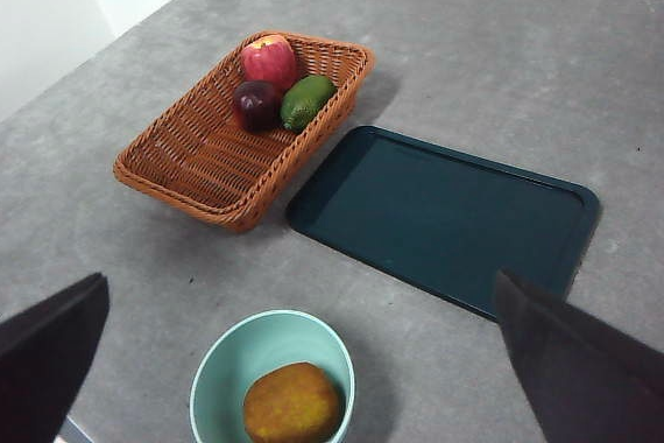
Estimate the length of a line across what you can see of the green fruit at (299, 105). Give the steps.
True size: about 7.5 cm
Edge pixels: (283, 124), (325, 76)
Size in pixels = sqrt((325 - 283)^2 + (124 - 76)^2) = 64 px
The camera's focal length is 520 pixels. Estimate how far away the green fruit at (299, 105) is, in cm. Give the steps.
Depth = focal length * true size / size in pixels = 520 * 7.5 / 64 = 60.9 cm
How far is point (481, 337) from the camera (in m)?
0.424
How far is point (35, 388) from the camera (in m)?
0.095
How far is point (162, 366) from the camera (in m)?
0.467
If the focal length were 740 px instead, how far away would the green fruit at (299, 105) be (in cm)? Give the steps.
Depth = focal length * true size / size in pixels = 740 * 7.5 / 64 = 86.7 cm
